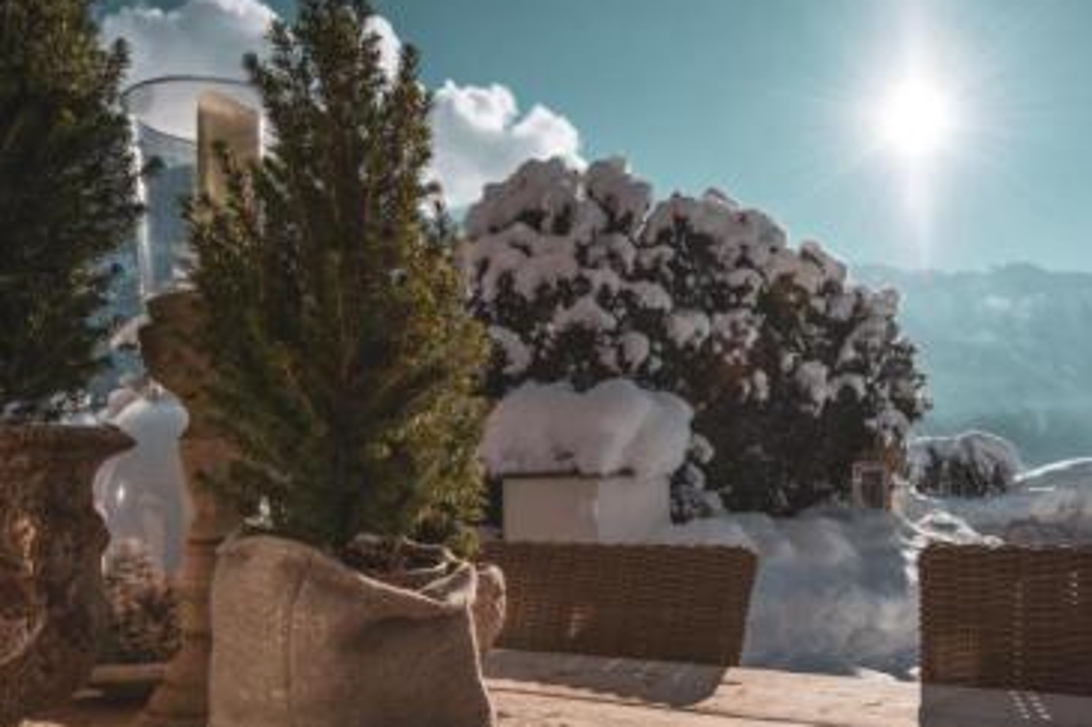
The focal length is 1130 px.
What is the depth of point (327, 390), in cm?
66.9
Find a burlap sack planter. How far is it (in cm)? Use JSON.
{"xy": [348, 674], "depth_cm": 61.0}
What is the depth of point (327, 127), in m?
0.680
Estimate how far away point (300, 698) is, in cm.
60.9
